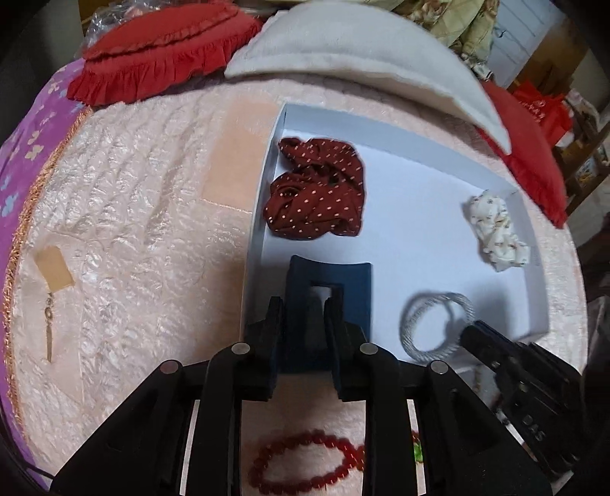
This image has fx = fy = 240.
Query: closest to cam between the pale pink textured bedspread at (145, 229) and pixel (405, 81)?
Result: the pale pink textured bedspread at (145, 229)
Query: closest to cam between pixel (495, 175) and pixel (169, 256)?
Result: pixel (169, 256)
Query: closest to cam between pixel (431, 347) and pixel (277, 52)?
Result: pixel (431, 347)
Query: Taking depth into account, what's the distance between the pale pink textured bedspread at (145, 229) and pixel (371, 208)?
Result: 17.7cm
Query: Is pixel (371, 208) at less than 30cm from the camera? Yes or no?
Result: yes
